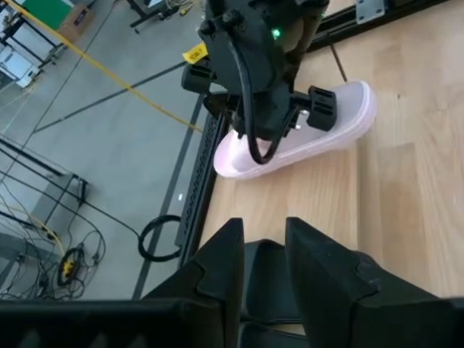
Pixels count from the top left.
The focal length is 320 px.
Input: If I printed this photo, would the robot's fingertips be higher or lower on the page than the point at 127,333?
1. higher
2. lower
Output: 1
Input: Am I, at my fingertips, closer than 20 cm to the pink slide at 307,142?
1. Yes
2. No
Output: 2
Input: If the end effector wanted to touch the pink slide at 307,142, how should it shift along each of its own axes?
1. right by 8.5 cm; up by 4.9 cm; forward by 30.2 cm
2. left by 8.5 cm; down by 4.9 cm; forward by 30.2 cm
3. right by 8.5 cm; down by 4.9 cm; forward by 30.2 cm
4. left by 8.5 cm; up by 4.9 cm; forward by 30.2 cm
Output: 3
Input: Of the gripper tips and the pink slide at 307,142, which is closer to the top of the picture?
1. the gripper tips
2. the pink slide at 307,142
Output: 2
